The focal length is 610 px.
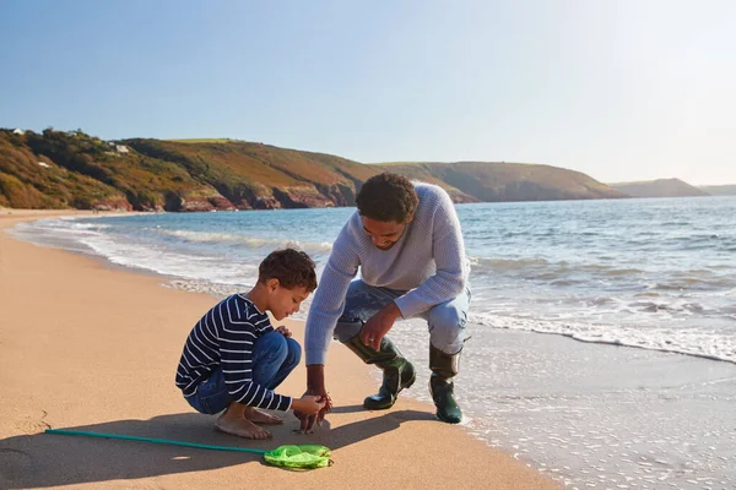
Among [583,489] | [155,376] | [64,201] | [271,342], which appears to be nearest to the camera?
[583,489]

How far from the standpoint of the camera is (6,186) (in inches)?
2422

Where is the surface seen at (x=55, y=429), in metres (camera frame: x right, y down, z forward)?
(-1.32, 0.78, 2.57)

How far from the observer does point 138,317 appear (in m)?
5.37

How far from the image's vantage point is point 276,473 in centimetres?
231

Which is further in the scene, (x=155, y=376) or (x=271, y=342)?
(x=155, y=376)

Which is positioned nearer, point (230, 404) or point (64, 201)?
point (230, 404)

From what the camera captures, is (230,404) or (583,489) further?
(230,404)

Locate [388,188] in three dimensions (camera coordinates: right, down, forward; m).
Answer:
(0.09, -0.25, 2.69)

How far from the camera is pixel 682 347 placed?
171 inches

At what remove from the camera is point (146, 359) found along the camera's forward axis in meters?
3.89

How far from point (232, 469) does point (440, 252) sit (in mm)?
1351

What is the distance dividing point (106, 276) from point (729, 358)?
25.8 feet

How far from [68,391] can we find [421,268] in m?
1.93

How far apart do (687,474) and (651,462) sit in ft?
0.47

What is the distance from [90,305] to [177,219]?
146ft

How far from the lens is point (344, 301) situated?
9.79 ft

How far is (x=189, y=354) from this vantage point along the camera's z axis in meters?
2.65

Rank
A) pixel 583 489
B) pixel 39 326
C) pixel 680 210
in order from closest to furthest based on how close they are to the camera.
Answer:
pixel 583 489, pixel 39 326, pixel 680 210

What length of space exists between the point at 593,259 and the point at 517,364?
7.73 meters

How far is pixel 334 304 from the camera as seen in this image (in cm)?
291

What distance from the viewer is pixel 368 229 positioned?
2.79 m

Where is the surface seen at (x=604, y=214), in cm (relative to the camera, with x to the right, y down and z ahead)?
(1558, -198, 4006)
